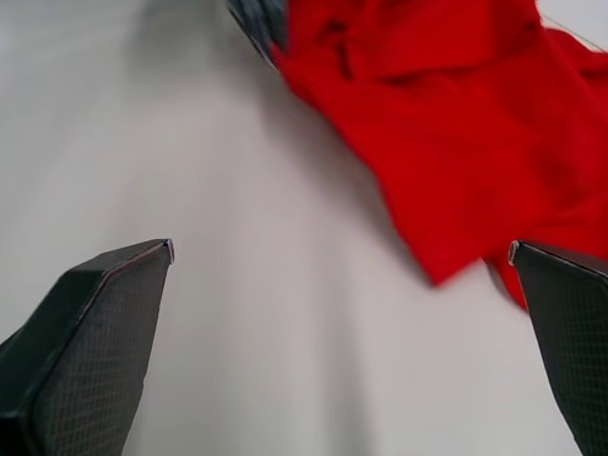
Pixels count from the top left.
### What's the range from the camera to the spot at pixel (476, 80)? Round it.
Approximately 11 inches.

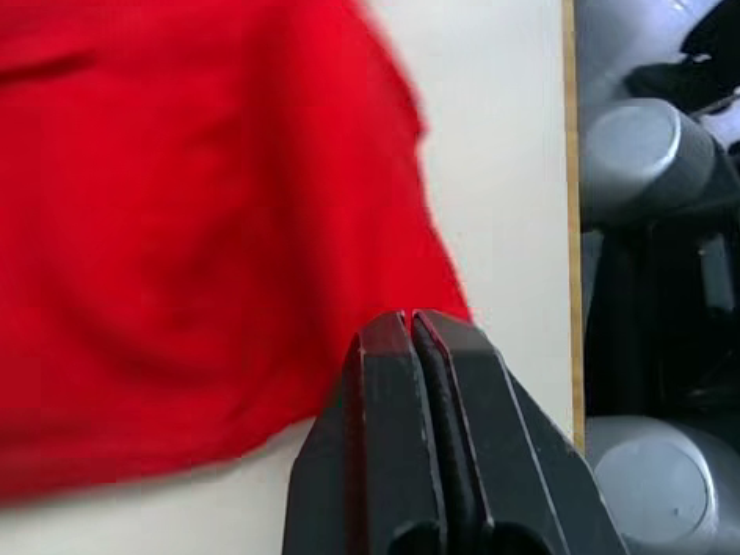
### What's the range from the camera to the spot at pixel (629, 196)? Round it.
Approximately 17 inches.

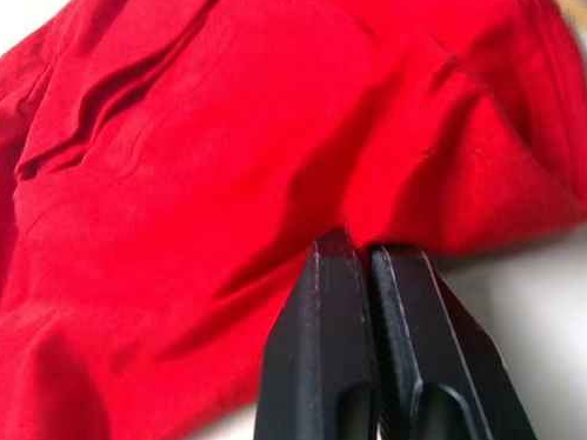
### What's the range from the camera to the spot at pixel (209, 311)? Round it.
Approximately 4 inches.

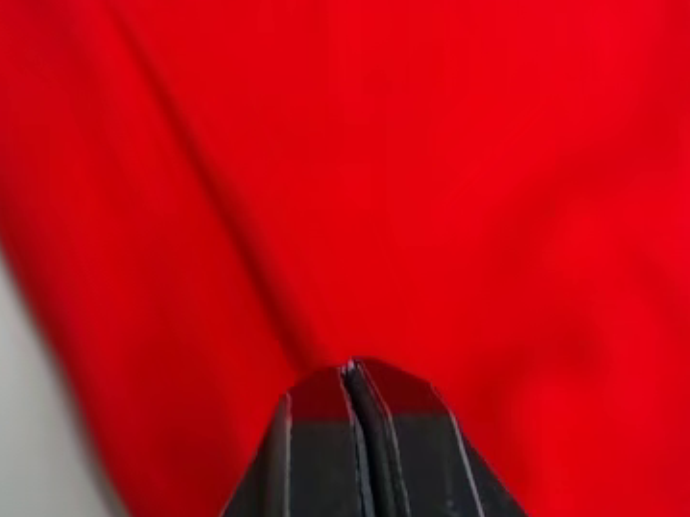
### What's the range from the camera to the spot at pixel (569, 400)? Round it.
Approximately 6 inches.

